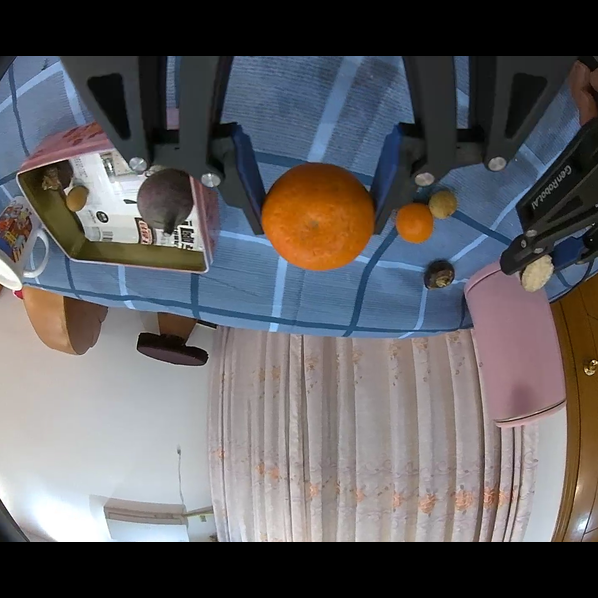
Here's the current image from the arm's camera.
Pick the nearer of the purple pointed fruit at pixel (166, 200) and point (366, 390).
purple pointed fruit at pixel (166, 200)

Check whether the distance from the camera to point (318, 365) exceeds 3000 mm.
no

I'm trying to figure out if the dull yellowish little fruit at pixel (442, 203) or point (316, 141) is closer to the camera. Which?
point (316, 141)

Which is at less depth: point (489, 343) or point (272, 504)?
point (489, 343)

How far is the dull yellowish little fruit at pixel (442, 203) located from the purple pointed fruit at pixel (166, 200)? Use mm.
224

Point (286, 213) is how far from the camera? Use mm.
92

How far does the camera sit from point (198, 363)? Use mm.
2005

